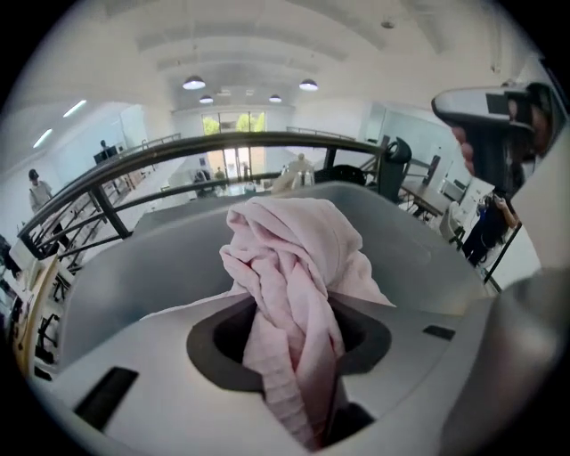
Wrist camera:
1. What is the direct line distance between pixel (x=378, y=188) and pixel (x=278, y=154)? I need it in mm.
7596 mm
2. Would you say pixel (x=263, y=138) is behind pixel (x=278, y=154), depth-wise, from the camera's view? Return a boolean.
False
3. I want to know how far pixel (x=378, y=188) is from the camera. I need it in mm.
802 mm
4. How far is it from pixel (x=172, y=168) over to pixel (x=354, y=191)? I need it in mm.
5864 mm
